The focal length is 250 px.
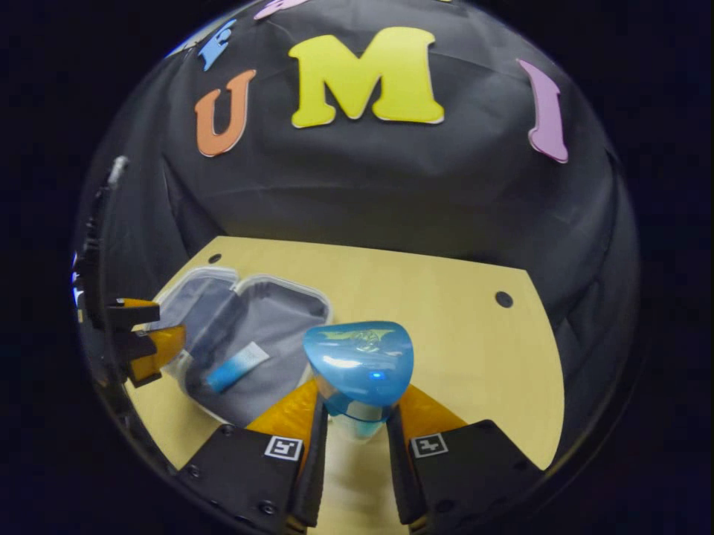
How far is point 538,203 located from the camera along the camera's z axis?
0.47 meters

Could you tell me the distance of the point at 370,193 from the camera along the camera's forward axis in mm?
594

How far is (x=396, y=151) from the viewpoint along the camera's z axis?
50.9 centimetres

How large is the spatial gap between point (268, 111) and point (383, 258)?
53.8 cm

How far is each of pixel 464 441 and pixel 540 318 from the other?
50.3cm

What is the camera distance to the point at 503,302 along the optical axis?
46.0 cm

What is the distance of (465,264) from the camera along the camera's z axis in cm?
57.7

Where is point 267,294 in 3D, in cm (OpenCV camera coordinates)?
(-17.8, 5.8, 46.2)

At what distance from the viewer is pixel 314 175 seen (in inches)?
23.07

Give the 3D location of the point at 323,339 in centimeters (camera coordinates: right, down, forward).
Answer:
(-1.3, 3.2, 9.1)

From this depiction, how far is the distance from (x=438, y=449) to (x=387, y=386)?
0.04 metres

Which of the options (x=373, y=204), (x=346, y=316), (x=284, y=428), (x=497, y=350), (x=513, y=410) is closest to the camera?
(x=284, y=428)

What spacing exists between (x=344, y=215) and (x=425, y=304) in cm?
34.1

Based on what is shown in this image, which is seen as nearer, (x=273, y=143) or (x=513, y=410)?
(x=513, y=410)

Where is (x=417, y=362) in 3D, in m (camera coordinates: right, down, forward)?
(0.102, 0.174, 0.367)

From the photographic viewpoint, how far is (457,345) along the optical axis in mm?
385

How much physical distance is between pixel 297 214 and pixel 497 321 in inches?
23.19

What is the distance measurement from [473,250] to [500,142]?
1.112ft

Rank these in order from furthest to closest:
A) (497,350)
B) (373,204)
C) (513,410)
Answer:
(373,204) → (497,350) → (513,410)

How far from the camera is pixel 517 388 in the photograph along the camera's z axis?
0.950 ft

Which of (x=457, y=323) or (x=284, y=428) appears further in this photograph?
(x=457, y=323)

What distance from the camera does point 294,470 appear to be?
0.05 meters

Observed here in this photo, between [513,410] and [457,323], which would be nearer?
[513,410]
